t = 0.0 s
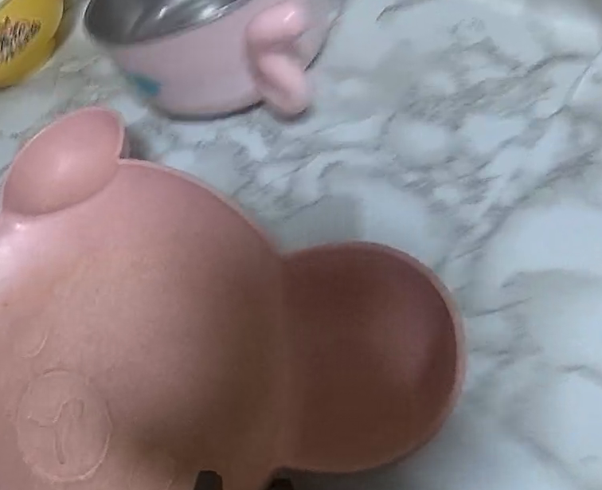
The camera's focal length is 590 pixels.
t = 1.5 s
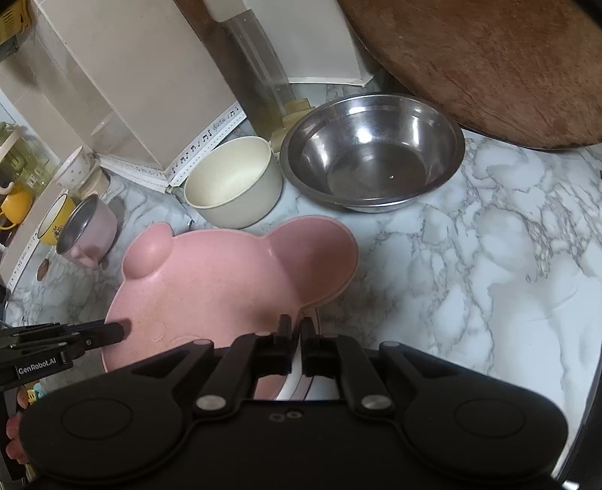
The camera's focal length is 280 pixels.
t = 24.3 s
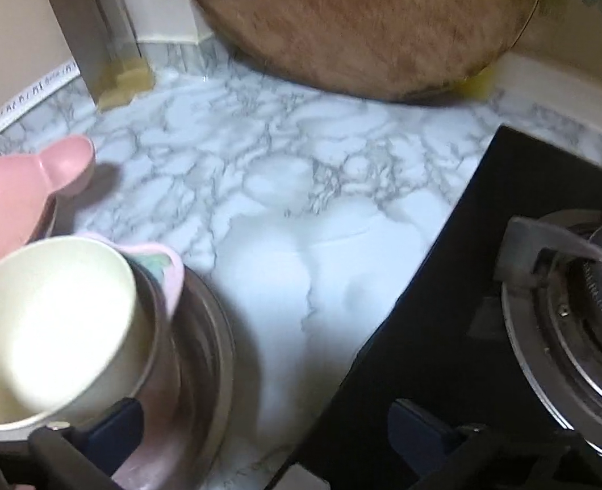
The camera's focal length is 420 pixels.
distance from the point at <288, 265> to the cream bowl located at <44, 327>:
161 mm
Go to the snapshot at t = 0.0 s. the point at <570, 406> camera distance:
184 mm
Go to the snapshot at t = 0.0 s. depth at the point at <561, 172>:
237 mm
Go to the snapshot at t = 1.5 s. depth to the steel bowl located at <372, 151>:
309 mm
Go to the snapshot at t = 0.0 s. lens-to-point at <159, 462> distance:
170 mm
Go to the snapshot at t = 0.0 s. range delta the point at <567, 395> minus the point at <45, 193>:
-64 mm
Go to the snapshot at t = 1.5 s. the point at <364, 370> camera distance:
73 mm
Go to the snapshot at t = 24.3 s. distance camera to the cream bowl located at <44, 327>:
197 mm
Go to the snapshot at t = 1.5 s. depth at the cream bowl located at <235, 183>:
351 mm
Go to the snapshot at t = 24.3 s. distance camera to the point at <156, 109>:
471 mm
